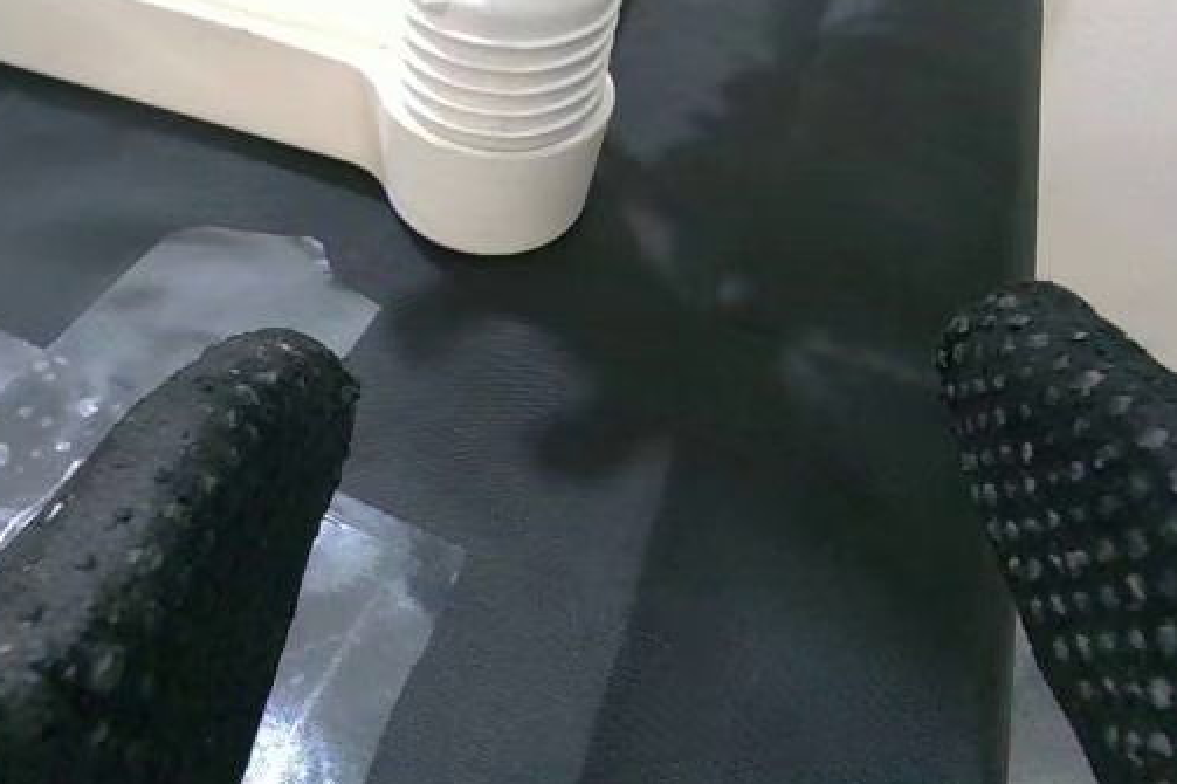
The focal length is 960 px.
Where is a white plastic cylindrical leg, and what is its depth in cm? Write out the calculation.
Pixel: (497, 97)
Edge pixels: (408, 8), (613, 26)
Size in pixels = √((613 − 408)² + (26 − 8)²) = 206 px
Actual size ≈ 4.3 cm
Depth = focal length × actual size ÷ size in pixels = 960 × 4.3 ÷ 206 = 20.0 cm
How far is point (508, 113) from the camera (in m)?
0.204
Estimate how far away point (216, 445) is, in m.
0.072
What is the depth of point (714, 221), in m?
0.251
